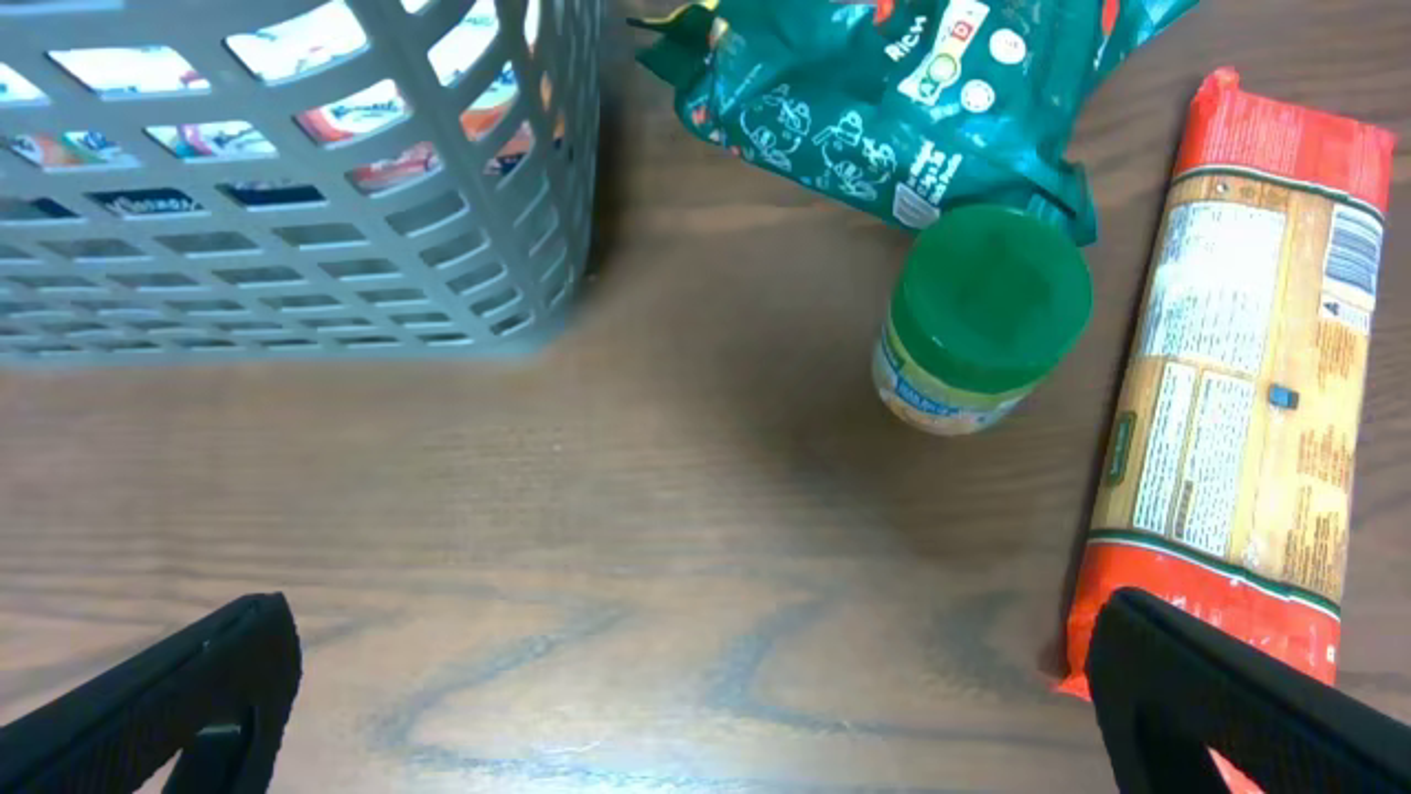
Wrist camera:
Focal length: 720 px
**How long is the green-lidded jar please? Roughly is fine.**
9cm

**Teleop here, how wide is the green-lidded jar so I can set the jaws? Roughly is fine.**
6cm

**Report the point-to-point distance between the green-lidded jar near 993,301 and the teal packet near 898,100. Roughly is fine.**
10cm

